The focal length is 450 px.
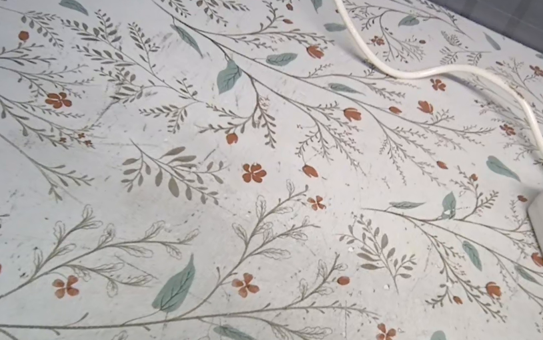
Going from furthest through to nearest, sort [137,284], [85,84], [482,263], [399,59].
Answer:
[399,59] > [85,84] > [482,263] > [137,284]

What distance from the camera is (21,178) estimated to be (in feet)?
0.90

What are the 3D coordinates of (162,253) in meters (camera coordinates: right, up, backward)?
(-0.058, -0.044, -0.254)

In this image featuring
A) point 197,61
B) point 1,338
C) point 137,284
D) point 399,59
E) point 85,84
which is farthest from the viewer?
point 399,59

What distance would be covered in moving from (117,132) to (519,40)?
1.597ft

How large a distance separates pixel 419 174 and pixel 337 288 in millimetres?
121

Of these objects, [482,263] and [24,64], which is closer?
[482,263]

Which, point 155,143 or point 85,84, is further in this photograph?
point 85,84

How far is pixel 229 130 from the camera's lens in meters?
0.33

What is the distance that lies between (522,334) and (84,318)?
249 millimetres

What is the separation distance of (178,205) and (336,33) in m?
0.24

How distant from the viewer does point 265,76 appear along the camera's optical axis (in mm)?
372

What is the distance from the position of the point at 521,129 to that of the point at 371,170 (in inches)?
6.92

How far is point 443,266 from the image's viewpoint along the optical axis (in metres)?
0.28

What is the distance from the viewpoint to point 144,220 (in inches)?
10.49

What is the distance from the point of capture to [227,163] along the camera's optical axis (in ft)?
1.00

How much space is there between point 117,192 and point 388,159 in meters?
0.19

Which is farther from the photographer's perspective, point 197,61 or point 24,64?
point 197,61

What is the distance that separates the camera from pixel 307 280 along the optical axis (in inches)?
10.10

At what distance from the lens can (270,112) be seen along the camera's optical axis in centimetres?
34.6

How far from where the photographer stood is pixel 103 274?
241 millimetres

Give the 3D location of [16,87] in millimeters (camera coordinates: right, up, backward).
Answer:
(-155, 44, -317)

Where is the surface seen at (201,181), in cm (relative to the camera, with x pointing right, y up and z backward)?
(-4.1, -0.9, -29.2)
